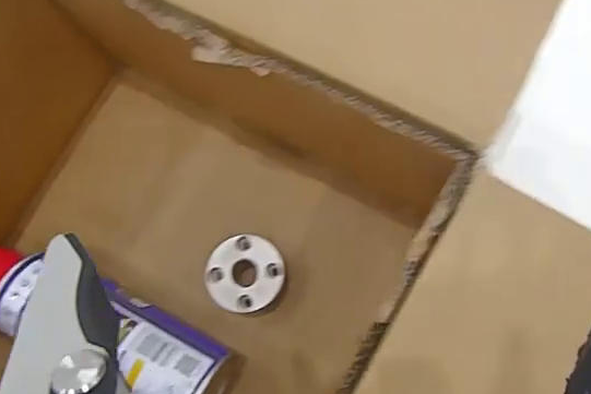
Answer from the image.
Would a 130mm slot accommodate the round metal flange near (243,277) widthwise? yes
Tell me how far into the scene the round metal flange near (243,277) sits, measured from the camera. Give it in mm. A rough figure will do. Number only. 383
The box or the can, farther from camera? can
